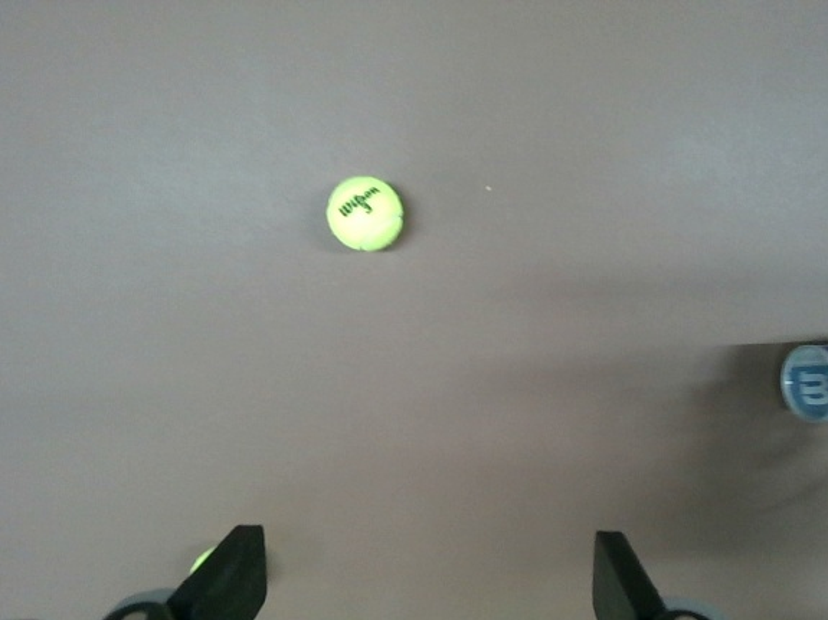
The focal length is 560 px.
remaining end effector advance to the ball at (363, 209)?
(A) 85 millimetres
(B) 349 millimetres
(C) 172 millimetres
B
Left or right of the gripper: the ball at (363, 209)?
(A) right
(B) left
B
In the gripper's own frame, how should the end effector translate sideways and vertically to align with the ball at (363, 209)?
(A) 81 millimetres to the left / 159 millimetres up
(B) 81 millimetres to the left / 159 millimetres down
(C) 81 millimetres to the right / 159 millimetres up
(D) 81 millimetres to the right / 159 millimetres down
A
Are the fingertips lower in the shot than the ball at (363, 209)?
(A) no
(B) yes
B
